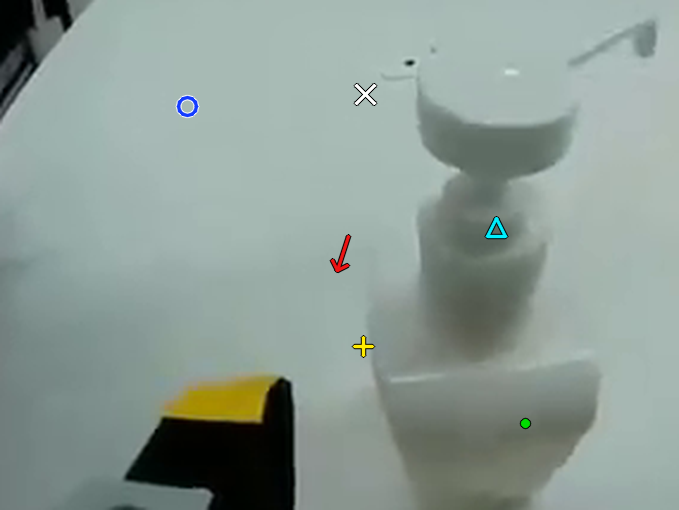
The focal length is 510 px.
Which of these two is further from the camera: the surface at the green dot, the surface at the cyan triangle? the surface at the green dot
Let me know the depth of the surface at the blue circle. about 18.2 inches
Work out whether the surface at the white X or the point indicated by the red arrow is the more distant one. the surface at the white X
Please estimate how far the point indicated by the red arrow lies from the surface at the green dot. about 7.9 inches
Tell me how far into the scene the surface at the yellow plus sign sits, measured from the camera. about 10.9 inches
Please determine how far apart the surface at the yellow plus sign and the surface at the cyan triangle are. about 7.3 inches
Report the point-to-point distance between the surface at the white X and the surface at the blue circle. about 7.0 inches
